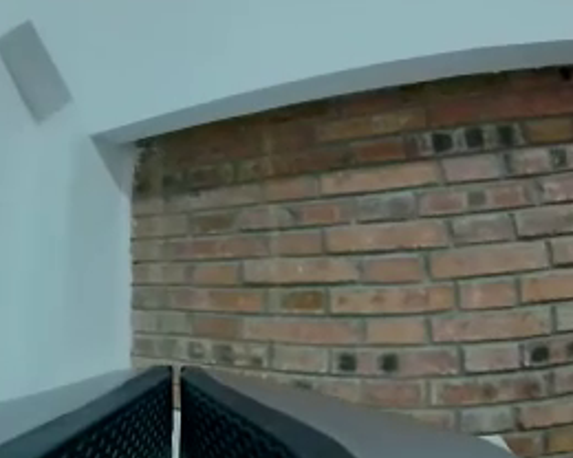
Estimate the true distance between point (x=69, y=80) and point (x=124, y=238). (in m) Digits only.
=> 0.416
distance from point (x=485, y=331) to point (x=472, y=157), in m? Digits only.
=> 0.321
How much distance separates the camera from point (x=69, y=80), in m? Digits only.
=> 0.611
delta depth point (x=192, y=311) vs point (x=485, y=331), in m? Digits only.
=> 0.117
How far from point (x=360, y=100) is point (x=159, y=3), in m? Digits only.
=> 0.533
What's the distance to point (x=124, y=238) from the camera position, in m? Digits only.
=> 0.758
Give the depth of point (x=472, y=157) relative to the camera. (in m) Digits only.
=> 0.644
